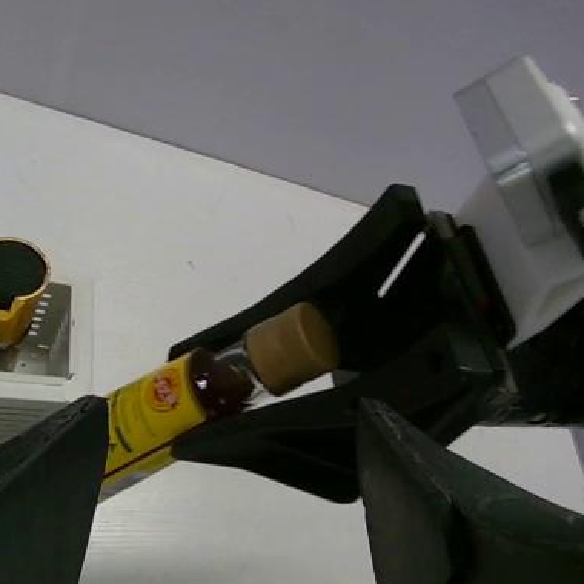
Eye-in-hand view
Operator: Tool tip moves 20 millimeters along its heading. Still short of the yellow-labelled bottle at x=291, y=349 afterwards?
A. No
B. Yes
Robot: B
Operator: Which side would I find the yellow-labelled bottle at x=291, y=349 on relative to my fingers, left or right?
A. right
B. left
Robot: A
